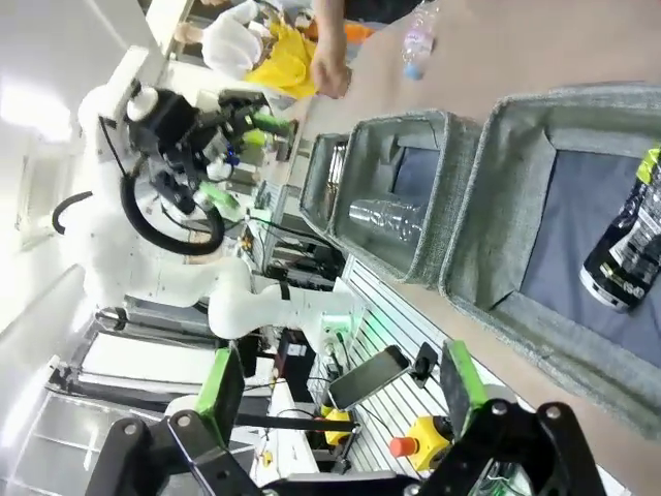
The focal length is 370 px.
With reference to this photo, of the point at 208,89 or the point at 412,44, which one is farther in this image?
the point at 208,89

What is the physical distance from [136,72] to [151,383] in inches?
144.58

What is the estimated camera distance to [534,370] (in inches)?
12.78

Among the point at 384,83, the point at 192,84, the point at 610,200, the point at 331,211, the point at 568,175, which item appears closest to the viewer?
the point at 610,200

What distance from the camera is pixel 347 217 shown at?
682 millimetres

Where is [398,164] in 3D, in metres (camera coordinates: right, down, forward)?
(0.122, -0.164, 0.663)

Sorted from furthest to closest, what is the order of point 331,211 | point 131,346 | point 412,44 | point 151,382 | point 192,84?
point 192,84 > point 131,346 > point 151,382 > point 331,211 > point 412,44

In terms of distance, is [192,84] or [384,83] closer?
[384,83]

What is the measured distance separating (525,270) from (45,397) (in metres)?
3.625

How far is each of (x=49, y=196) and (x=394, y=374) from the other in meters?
3.153

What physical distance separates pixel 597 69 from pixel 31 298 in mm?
3543

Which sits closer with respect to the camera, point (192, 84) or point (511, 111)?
point (511, 111)

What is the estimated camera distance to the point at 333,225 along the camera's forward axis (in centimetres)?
67.6

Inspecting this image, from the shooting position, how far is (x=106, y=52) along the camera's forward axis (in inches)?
108.49

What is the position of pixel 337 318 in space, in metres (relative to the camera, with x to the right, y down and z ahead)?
(0.016, 0.171, 0.999)

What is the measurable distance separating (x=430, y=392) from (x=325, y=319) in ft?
1.313

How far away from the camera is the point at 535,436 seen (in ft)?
0.282

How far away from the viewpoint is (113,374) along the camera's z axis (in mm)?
3156

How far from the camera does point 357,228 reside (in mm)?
683

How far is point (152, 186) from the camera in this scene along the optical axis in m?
0.386

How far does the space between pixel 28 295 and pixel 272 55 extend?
2651 millimetres

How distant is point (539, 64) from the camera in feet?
1.225

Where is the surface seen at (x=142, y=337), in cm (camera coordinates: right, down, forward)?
(-215.0, 93.4, 382.1)
